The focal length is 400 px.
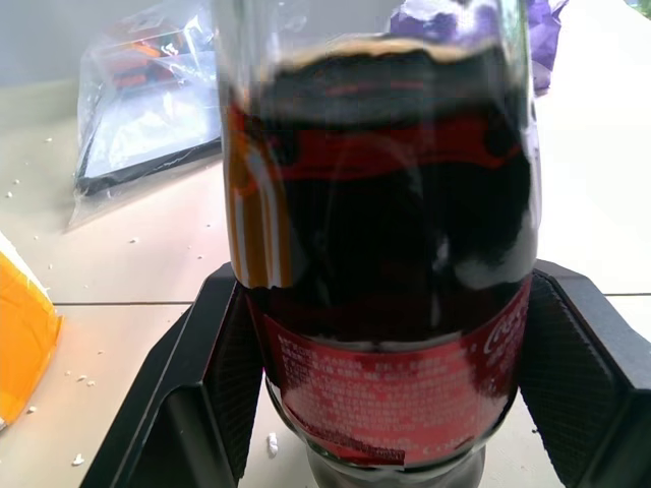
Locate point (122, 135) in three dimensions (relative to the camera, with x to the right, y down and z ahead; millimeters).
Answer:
(-154, -84, 309)

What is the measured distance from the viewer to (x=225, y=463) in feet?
0.211

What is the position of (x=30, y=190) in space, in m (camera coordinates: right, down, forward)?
(-0.229, -0.042, 0.313)

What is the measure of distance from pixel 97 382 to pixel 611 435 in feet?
0.627

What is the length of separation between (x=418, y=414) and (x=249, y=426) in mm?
33

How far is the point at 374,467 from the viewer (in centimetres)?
6.5

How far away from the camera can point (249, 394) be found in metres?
0.073

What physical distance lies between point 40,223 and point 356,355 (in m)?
0.302

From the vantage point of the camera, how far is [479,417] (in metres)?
0.063

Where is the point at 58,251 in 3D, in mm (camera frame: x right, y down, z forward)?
(-165, 5, 250)

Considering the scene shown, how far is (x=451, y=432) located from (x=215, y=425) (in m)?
0.036

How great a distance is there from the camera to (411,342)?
0.178ft

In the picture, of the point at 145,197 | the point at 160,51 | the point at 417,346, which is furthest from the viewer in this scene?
the point at 160,51

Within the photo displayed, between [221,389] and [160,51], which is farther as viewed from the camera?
[160,51]

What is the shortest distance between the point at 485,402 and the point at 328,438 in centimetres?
2.6

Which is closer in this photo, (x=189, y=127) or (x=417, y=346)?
(x=417, y=346)

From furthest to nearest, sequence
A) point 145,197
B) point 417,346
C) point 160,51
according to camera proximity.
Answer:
point 160,51
point 145,197
point 417,346

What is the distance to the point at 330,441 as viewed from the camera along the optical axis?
0.213ft

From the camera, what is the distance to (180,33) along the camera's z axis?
1.314ft

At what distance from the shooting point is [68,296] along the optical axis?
0.218 meters

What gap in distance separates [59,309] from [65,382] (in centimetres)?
4.8

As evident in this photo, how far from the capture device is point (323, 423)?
6.3 centimetres
